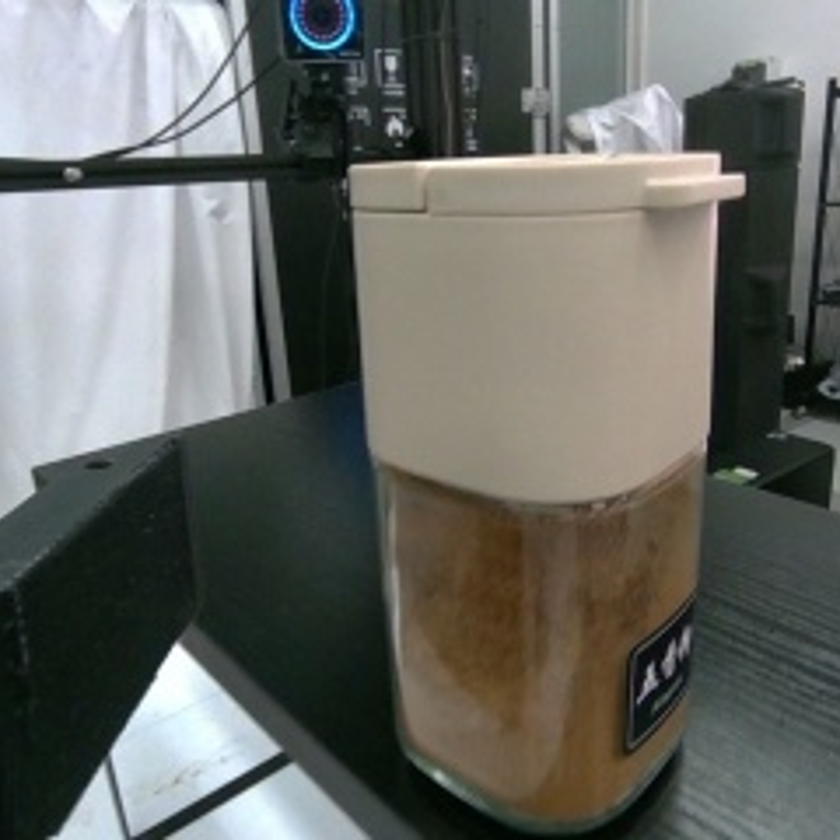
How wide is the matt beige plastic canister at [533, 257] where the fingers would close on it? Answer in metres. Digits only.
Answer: 0.062
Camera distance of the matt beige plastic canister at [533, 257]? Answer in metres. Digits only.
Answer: 0.114
